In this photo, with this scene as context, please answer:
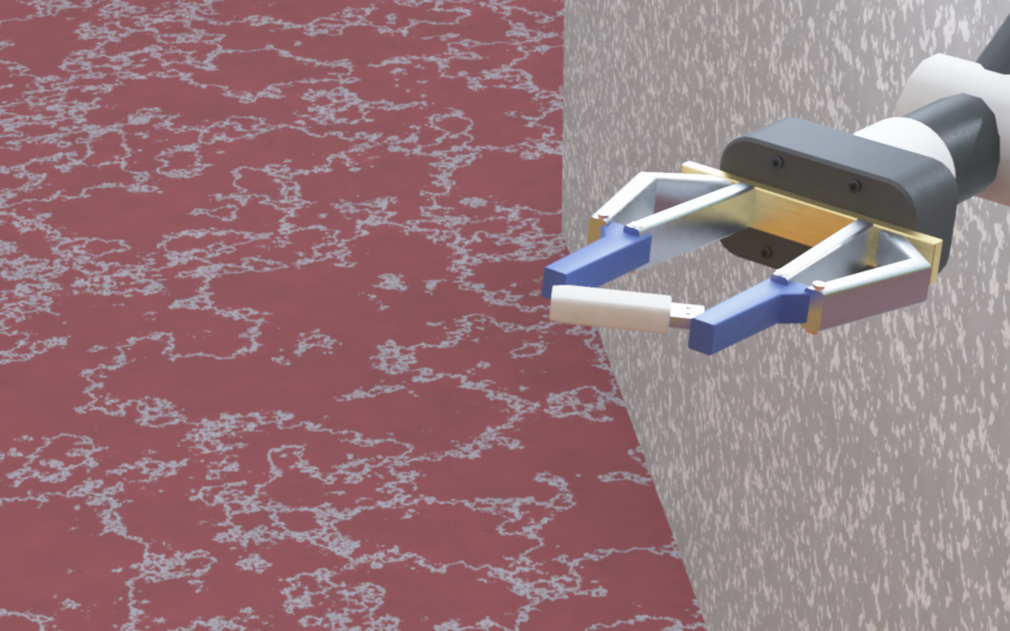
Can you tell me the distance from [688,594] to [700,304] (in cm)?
27.6

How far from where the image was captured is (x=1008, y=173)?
1.177 meters

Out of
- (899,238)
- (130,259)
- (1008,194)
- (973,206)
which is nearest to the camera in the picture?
(899,238)

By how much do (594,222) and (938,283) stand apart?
0.661 meters

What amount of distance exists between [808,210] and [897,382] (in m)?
0.716

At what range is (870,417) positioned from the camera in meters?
1.863

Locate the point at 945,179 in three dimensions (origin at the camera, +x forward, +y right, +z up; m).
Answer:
(1.092, 0.168, 0.052)

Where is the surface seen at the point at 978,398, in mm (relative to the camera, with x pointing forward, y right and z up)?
(1610, 266, -47)

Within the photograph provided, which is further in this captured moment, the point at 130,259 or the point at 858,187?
the point at 130,259

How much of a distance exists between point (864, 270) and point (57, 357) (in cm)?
198.9

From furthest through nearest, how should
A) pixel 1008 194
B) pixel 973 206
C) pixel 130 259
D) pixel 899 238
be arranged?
pixel 130 259
pixel 973 206
pixel 1008 194
pixel 899 238

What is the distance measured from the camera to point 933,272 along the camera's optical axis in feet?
3.499

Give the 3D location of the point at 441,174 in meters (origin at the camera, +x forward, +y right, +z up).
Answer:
(3.447, -0.076, 0.169)

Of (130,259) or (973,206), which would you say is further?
(130,259)

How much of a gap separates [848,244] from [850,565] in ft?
2.996

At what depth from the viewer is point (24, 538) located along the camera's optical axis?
2.636m

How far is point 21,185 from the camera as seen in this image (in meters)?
3.413

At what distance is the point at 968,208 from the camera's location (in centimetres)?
161.0

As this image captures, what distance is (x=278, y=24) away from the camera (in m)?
3.949

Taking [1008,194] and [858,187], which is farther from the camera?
[1008,194]

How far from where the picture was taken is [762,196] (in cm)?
110.0

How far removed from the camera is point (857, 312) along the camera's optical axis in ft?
3.360

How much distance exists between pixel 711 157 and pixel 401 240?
3.109 feet
